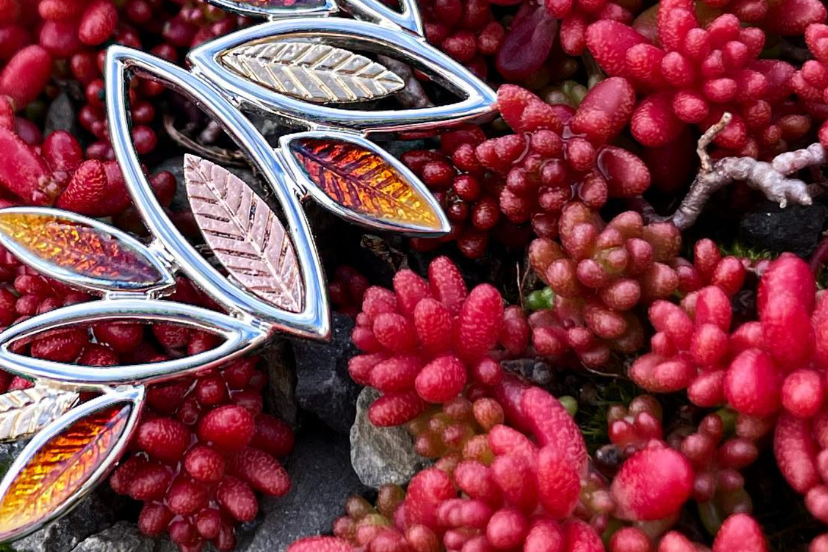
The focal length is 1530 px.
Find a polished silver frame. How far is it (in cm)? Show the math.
Location: (345, 114)
Edge pixels: (189, 59), (495, 95)
Size in pixels = √((495 - 189)² + (95 - 59)²) = 308 px
Actual size ≈ 2.0 cm
Depth = focal length · actual size / size in pixels = 1530 · 2.0 / 308 = 9.9 cm
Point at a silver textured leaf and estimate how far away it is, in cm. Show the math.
Location: (314, 72)
Edge pixels: (223, 57), (403, 85)
Size in pixels = √((403 - 223)² + (85 - 57)²) = 182 px
Actual size ≈ 1.2 cm
Depth = focal length · actual size / size in pixels = 1530 · 1.2 / 182 = 10.1 cm
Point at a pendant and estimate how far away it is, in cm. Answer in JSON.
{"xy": [314, 160], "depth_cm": 9.7}
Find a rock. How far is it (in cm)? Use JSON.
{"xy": [302, 501], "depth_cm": 9.5}
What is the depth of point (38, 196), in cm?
9.7
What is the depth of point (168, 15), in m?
0.109
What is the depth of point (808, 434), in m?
0.081
